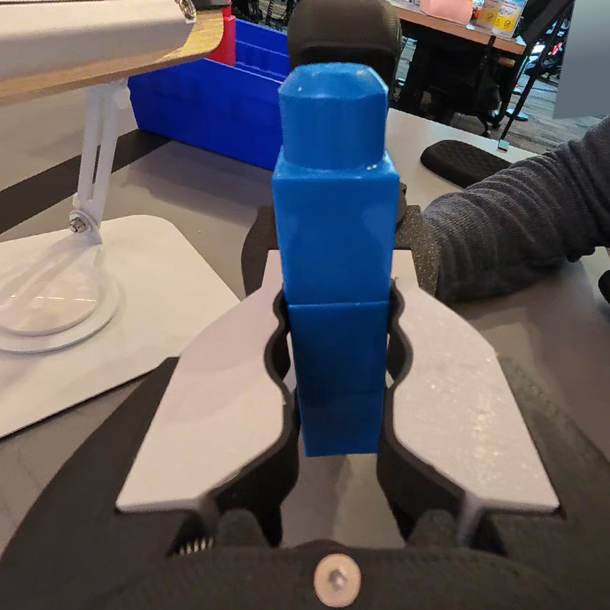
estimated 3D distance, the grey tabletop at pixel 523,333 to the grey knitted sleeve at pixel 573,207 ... 131 millimeters.
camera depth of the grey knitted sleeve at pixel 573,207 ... 340 millimeters.
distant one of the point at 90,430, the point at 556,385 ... The point at 556,385.
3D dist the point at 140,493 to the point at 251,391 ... 27 millimeters.
